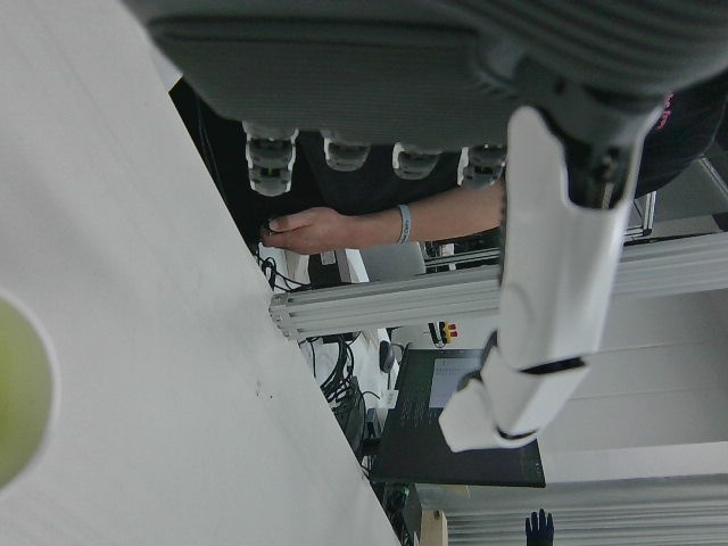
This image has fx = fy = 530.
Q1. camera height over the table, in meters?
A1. 0.304

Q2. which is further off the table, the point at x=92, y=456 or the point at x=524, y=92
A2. point at x=524, y=92

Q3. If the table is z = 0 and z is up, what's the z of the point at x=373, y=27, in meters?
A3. 0.292

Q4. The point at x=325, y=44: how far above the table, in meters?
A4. 0.285

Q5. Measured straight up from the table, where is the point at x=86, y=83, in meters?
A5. 0.000

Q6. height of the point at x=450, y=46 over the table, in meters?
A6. 0.302

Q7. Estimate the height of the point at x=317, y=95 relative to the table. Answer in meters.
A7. 0.280

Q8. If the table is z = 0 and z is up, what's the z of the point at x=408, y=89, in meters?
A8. 0.294

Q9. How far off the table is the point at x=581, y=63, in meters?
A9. 0.317

